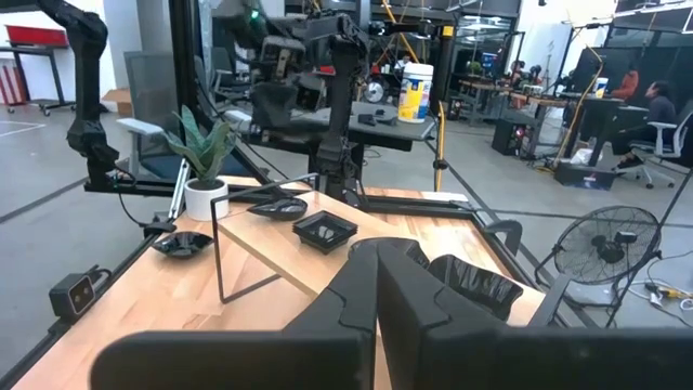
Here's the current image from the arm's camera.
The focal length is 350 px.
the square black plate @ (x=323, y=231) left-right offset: left: 1.5 in
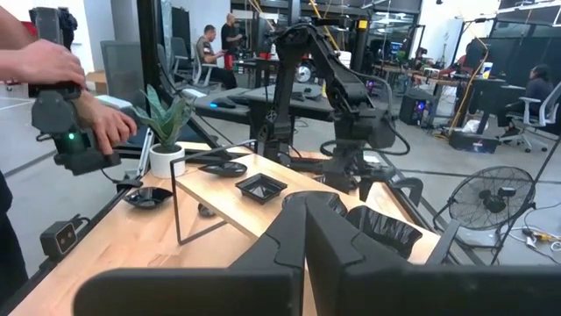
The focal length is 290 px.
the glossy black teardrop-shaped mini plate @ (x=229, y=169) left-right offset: left: 3.9 in
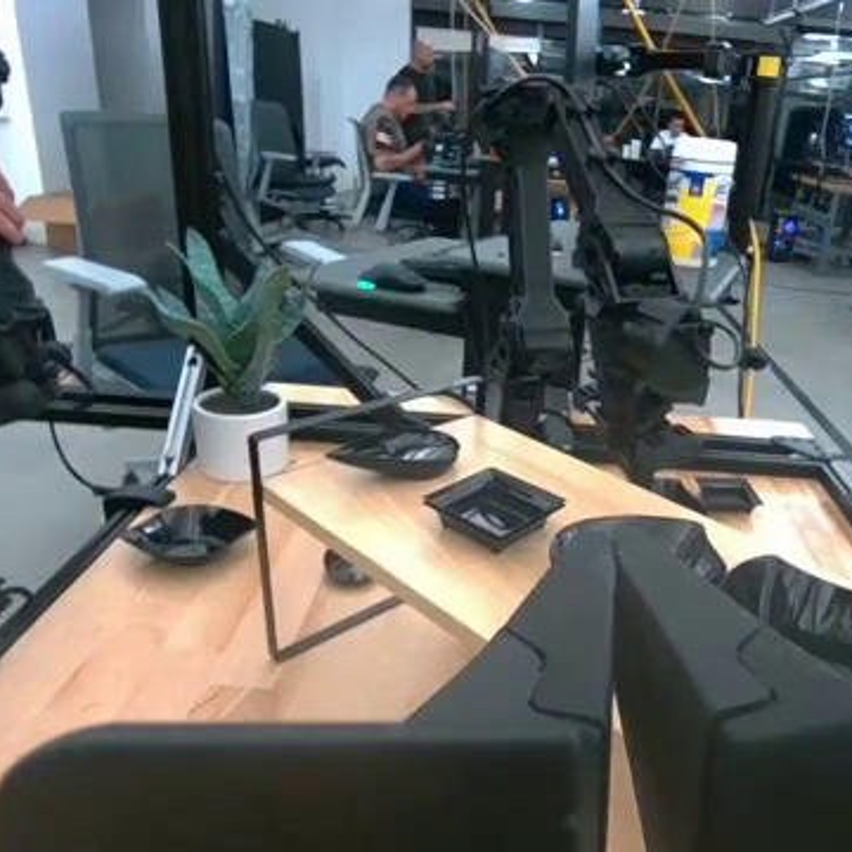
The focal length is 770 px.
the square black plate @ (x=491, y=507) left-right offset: left: 1.6 in
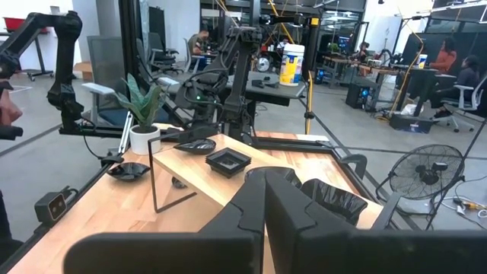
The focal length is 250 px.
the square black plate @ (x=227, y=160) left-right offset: left: 1.5 in
